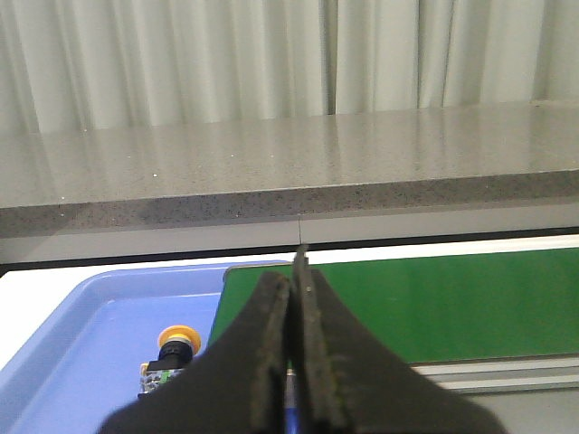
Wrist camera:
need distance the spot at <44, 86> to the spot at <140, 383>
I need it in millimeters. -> 1074 mm
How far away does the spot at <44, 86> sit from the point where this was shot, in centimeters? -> 118.3 cm
